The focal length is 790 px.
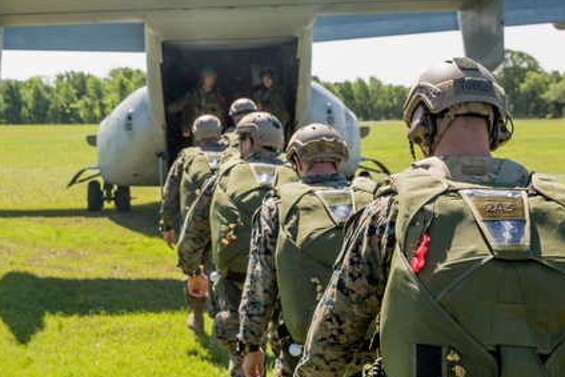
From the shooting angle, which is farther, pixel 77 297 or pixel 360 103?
pixel 360 103

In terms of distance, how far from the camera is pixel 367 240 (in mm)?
2632

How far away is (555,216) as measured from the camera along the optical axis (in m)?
2.42

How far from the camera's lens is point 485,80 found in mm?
2796

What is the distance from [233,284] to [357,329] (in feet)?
7.66

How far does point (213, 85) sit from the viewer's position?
37.9ft

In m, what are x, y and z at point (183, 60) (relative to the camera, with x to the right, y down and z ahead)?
(-1.44, -1.85, 11.31)

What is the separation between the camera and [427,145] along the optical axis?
9.56 feet

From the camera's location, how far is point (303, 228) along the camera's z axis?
3.78 m

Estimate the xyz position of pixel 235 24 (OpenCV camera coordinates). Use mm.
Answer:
(-622, -2122, 10211)

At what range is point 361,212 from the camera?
275 centimetres

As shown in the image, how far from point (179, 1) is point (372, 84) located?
181 feet

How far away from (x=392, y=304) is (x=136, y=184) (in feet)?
40.5

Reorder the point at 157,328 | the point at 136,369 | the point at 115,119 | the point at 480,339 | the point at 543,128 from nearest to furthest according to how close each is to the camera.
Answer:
the point at 480,339 < the point at 136,369 < the point at 157,328 < the point at 115,119 < the point at 543,128

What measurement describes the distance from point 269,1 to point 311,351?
21.6 feet

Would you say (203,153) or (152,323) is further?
(152,323)

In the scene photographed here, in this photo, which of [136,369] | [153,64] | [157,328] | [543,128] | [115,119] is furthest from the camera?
[543,128]

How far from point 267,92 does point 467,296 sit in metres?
9.34

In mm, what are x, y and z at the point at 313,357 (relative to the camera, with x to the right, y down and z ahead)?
(101, 590, 2839)

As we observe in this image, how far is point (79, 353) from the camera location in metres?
7.05

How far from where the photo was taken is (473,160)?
102 inches

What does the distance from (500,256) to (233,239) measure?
106 inches

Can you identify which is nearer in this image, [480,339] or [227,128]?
[480,339]
